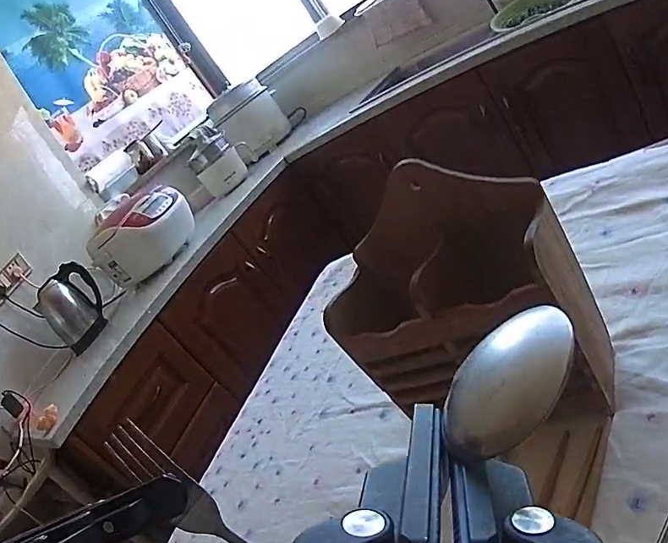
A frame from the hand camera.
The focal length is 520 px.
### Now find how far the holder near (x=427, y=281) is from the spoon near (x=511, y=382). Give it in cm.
about 21.0 centimetres

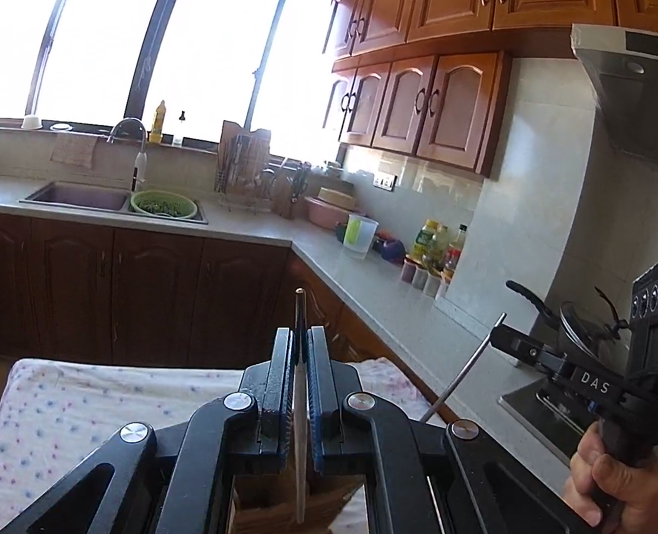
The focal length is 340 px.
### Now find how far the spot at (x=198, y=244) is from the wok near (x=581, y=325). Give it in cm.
about 126.2 centimetres

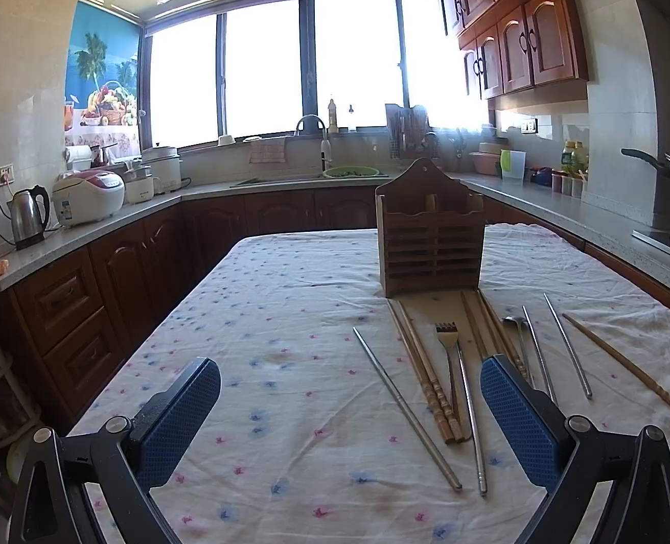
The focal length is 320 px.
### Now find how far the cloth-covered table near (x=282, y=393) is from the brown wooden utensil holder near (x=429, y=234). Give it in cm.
about 26.8 centimetres

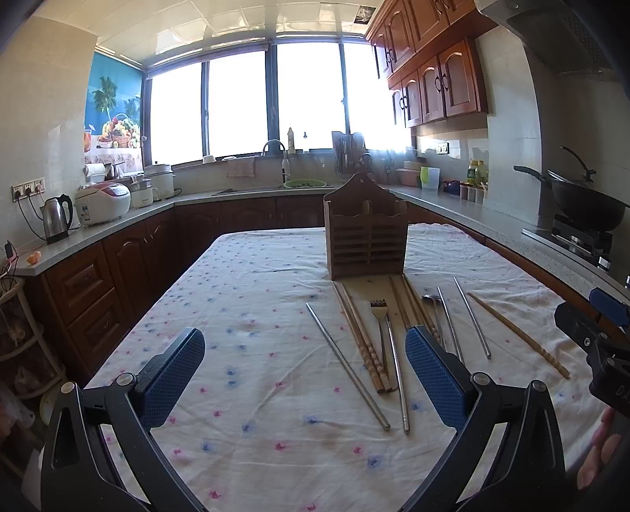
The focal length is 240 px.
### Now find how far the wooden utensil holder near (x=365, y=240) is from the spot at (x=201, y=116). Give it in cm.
about 225.3 centimetres

